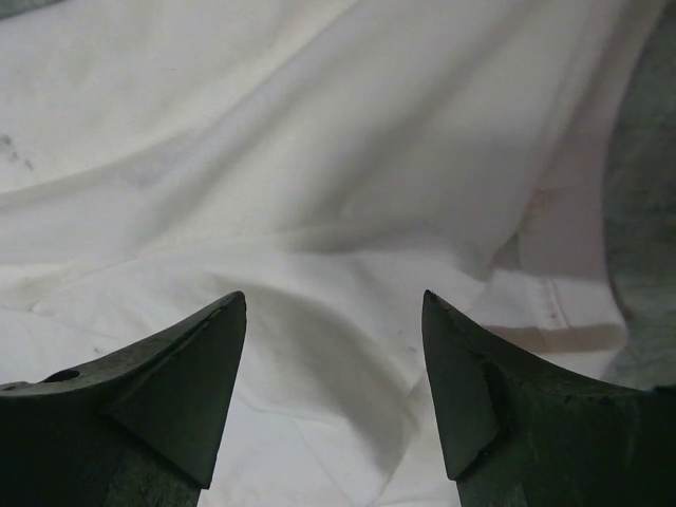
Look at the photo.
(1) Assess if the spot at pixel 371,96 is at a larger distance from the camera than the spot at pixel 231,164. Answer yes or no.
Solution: No
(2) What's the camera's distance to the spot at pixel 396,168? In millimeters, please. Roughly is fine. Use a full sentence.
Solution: The spot at pixel 396,168 sits 153 mm from the camera.
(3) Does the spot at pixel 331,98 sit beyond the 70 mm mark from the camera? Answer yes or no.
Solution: Yes
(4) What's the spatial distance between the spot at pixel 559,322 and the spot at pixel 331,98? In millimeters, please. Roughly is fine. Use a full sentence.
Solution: The distance of the spot at pixel 559,322 from the spot at pixel 331,98 is about 126 mm.
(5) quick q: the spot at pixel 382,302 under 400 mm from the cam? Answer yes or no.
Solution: Yes
